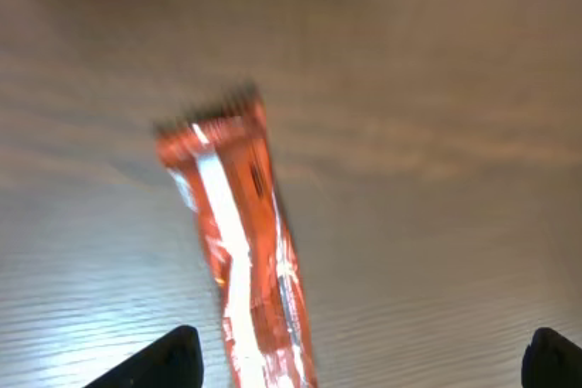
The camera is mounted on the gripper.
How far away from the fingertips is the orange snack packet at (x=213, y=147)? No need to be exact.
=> 14cm
